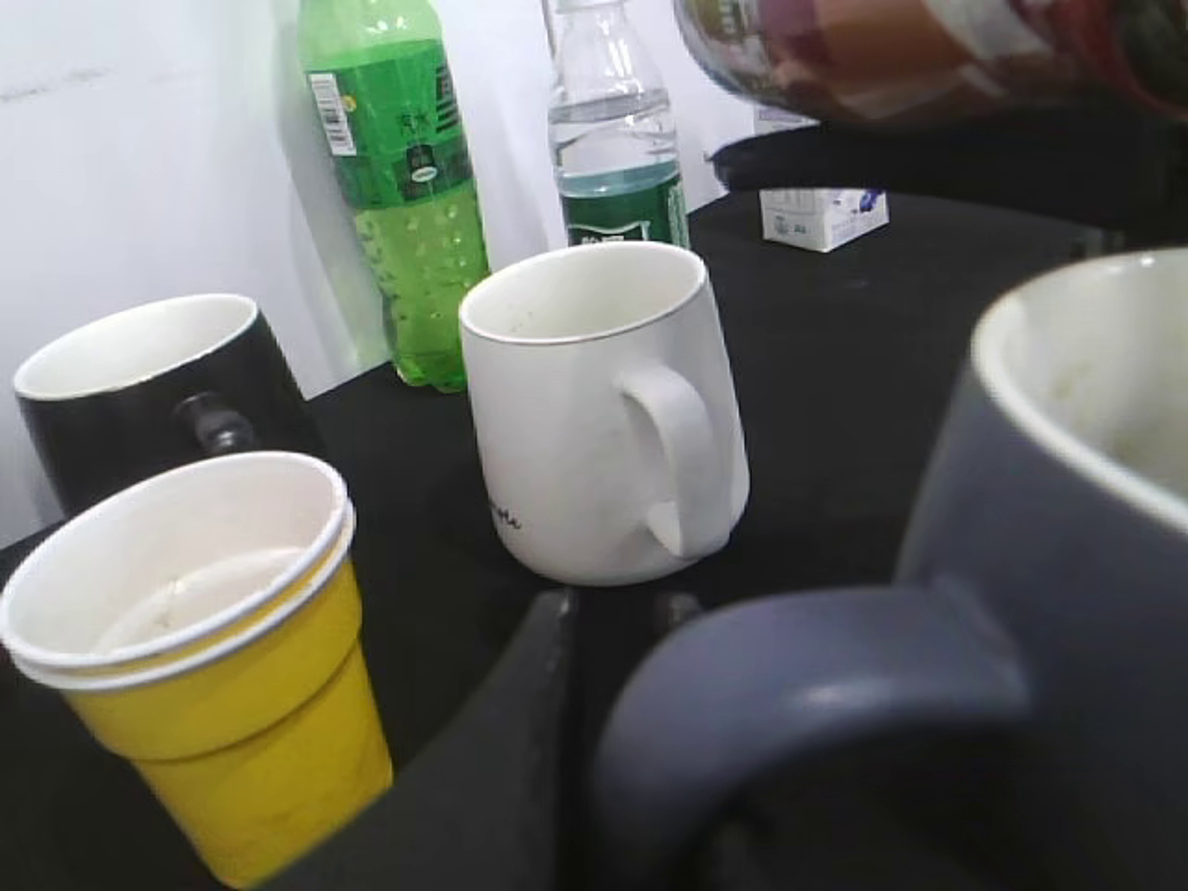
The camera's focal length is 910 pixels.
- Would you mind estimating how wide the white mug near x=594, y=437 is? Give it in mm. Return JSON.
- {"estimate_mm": 82}
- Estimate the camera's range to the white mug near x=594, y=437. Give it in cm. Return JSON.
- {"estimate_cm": 26.6}
